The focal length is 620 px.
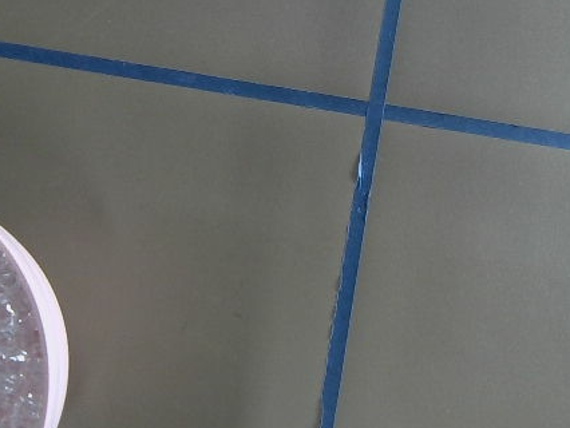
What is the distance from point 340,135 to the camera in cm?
38.9

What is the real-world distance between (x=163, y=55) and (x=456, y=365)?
0.268 meters

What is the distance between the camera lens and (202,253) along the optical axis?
388 mm

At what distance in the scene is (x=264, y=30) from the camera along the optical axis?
396 mm

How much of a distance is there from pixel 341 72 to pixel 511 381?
22.0cm

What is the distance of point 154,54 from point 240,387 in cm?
21.6

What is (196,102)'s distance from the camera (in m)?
0.395

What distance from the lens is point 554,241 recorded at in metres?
0.379

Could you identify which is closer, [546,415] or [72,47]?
[546,415]

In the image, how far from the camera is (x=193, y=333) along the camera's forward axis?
38.5 cm

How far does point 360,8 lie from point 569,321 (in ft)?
0.783

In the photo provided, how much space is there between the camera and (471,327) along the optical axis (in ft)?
1.241

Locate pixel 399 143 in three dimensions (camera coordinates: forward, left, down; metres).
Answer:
(0.388, -0.073, -0.045)

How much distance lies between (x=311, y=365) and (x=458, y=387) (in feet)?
0.297

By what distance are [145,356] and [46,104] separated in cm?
17.0

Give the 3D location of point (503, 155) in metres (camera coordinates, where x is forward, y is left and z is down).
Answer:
(0.384, -0.139, -0.037)

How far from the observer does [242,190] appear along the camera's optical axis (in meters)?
0.390

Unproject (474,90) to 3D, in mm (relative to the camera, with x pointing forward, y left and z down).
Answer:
(388, -122, -80)

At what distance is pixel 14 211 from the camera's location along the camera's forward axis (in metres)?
0.395
